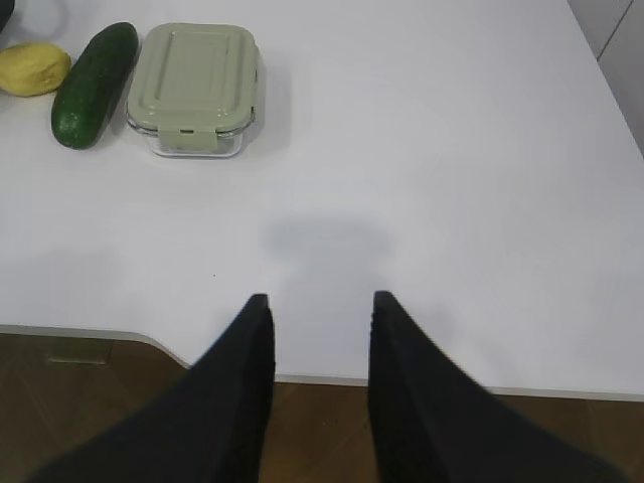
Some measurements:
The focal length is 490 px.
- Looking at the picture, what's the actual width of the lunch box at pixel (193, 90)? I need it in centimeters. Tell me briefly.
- The lunch box at pixel (193, 90) is approximately 10.7 centimetres in width.
